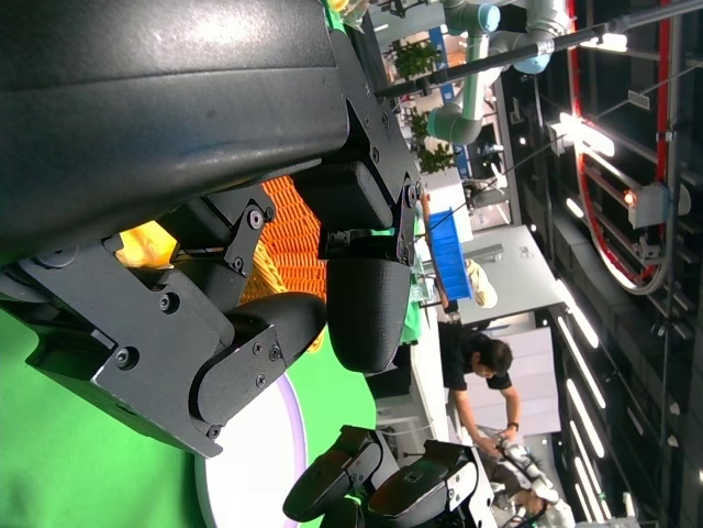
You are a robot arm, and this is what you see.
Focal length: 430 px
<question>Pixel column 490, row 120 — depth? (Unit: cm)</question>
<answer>540.2 cm or so.</answer>
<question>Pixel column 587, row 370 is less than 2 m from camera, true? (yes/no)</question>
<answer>no</answer>
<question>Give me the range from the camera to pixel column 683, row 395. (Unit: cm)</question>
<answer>It's roughly 430.1 cm from the lens.</answer>
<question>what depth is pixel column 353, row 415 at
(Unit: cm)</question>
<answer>The camera is 78.9 cm from pixel column 353, row 415.</answer>
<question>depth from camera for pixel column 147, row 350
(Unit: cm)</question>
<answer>The camera is 7.8 cm from pixel column 147, row 350.</answer>
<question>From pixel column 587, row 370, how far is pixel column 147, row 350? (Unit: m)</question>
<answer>About 6.050 m.</answer>
